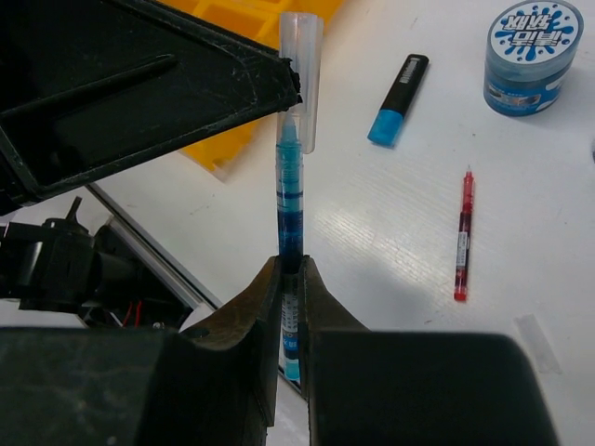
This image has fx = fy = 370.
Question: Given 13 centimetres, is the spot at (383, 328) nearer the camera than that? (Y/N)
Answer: N

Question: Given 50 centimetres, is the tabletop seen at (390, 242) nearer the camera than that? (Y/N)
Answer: Y

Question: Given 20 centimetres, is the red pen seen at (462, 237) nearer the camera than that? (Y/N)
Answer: N

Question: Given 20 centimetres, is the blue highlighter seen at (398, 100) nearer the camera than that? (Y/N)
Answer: N

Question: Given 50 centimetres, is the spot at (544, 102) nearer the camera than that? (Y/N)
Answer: Y

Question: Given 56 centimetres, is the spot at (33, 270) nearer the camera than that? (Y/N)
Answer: Y

